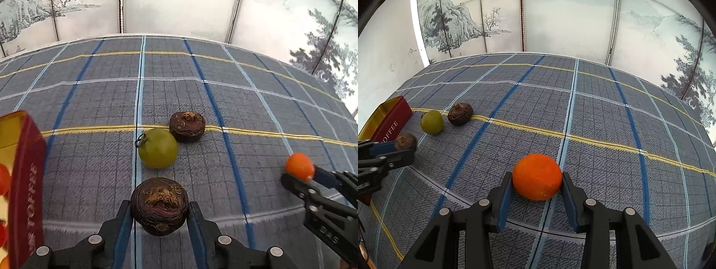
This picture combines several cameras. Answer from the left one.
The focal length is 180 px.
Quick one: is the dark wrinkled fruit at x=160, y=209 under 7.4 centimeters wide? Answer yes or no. Yes.
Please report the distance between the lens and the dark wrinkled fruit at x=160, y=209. It's 10.3 centimeters away.
